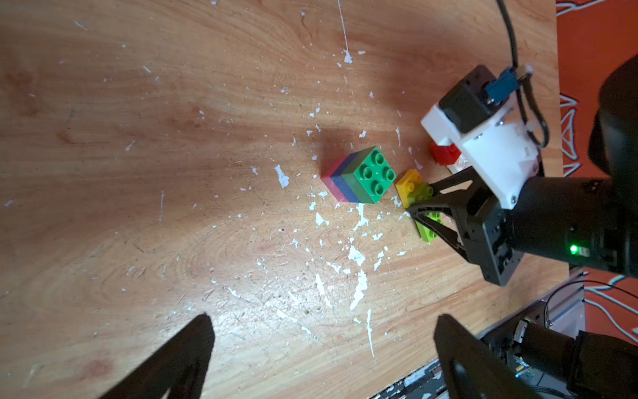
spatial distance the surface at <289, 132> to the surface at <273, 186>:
0.050 meters.
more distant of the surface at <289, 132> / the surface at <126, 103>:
The surface at <289, 132>.
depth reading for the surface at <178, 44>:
0.175 meters.
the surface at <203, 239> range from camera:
0.184 meters.
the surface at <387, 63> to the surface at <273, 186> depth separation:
0.059 meters.
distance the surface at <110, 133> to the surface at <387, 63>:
0.268 meters.
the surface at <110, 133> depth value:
0.158 meters.
